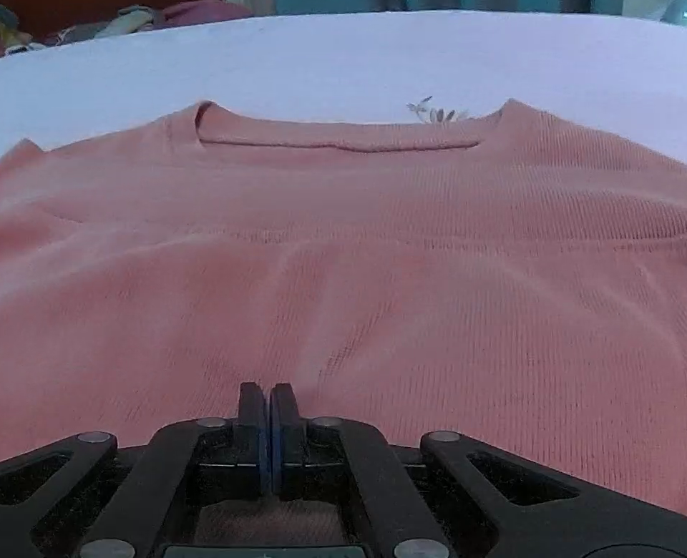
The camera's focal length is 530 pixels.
Input: What's the distance from my viewpoint to pixel [47, 395] (inches)? Tell me briefly.
Output: Depth: 6.7 inches.
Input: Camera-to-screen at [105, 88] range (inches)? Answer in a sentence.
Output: There isn't a screen in this view.
Input: distance the pale sheet at [337, 62] and pixel [7, 101]
Report lengths in inches. Answer in a sentence.
Output: It comes to 12.5 inches.
Input: Camera-to-pink knitted shirt at [337, 262] range (inches)? Answer in a sentence.
Output: I'd say 8.0 inches.
